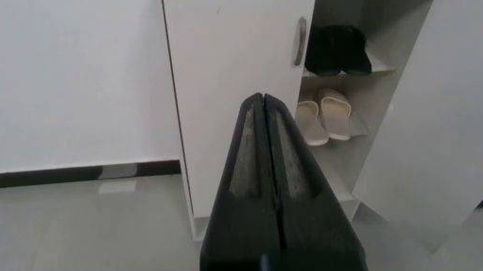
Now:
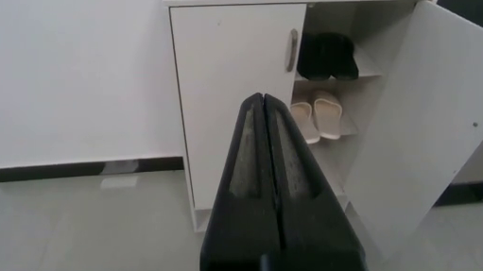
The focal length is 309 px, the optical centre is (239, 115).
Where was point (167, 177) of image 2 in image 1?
[165, 183]
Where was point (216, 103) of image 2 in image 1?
[216, 101]
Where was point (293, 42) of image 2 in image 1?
[301, 33]
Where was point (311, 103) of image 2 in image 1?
[318, 102]
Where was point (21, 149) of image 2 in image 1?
[8, 154]
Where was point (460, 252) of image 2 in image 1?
[479, 260]
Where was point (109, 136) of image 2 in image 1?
[102, 139]
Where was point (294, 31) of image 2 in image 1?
[302, 20]
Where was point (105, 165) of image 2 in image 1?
[103, 169]
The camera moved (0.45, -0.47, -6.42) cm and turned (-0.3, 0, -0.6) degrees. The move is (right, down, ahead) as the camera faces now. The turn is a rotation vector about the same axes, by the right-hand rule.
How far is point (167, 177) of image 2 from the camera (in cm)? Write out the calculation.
Match in image 1: (165, 183)
Lens distortion: small
Corrected for the turn = (165, 183) rotated by (0.3, 0, 0.6) degrees = (164, 181)
Shift in y = 181 - 177 = 4 px, too small to triangulate
Estimated depth ≈ 113.4 cm
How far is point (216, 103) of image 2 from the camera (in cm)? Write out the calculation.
Match in image 1: (216, 101)
Lens distortion: small
Corrected for the turn = (216, 101) rotated by (0.3, 0, 0.6) degrees = (216, 99)
Shift in y = 99 - 103 = -4 px, too small to triangulate
Estimated depth ≈ 67.9 cm
